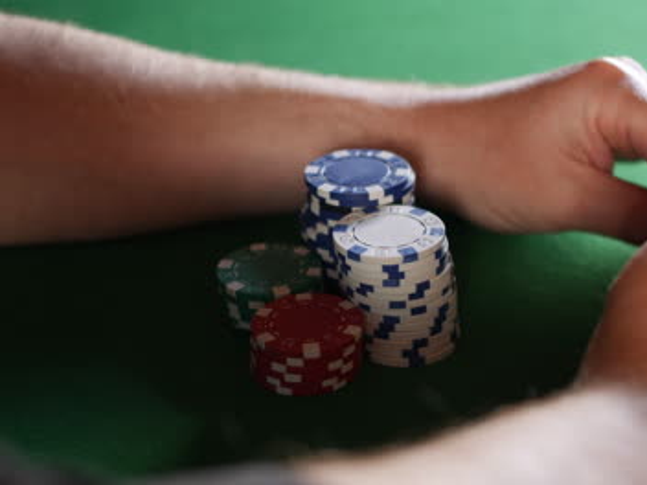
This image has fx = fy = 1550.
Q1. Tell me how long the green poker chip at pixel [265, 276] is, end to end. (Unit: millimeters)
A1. Around 37 mm long.

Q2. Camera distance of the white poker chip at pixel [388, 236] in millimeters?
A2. It's 551 mm away.

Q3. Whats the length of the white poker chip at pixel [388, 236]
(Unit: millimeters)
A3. I'd guess 39 mm.

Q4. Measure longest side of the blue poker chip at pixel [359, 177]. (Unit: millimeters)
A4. I make the blue poker chip at pixel [359, 177] about 40 mm.

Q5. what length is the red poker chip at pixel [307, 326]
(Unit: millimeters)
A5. I'd put the red poker chip at pixel [307, 326] at 37 mm.

